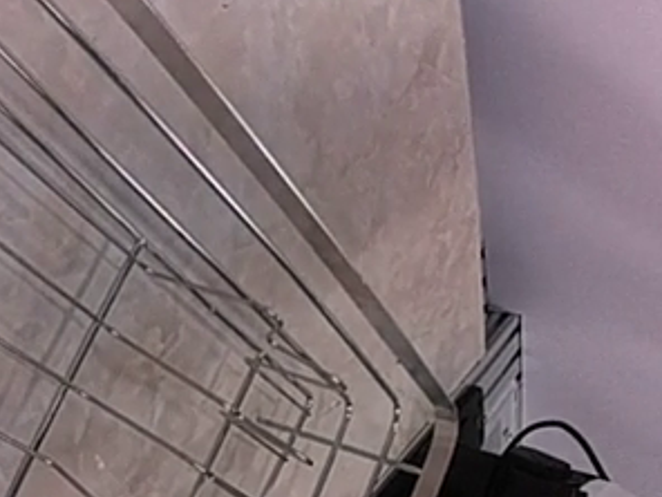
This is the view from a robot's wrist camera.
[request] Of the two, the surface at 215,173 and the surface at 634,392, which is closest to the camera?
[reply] The surface at 215,173
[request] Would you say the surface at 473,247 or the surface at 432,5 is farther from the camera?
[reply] The surface at 473,247
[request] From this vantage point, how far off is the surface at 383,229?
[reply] Approximately 55.6 centimeters
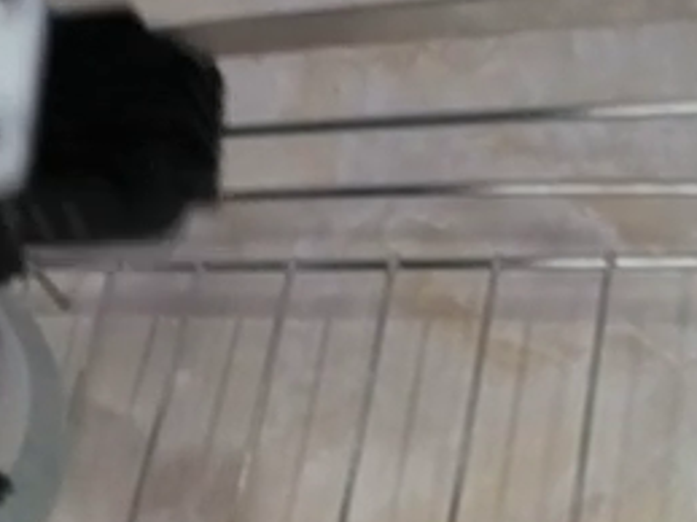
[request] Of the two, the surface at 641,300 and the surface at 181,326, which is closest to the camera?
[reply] The surface at 641,300
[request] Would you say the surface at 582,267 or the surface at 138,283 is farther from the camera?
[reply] The surface at 138,283
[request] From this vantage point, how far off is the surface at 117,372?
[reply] Approximately 41.6 centimeters
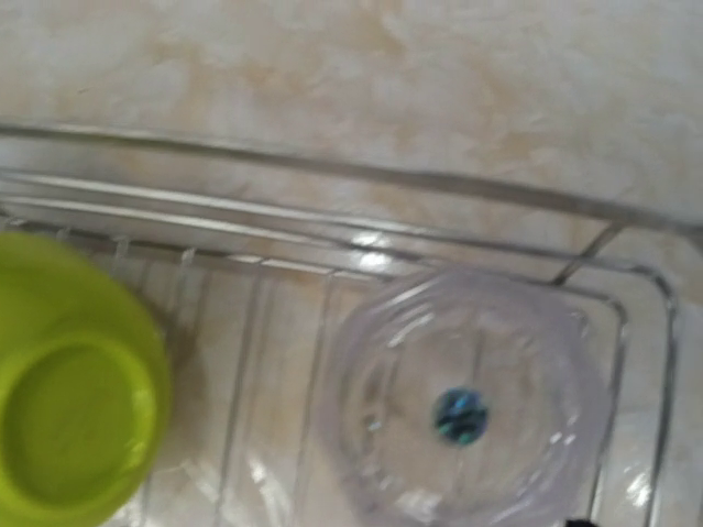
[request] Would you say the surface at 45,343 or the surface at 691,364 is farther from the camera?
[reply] The surface at 691,364
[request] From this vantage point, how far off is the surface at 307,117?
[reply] Approximately 25.3 centimeters
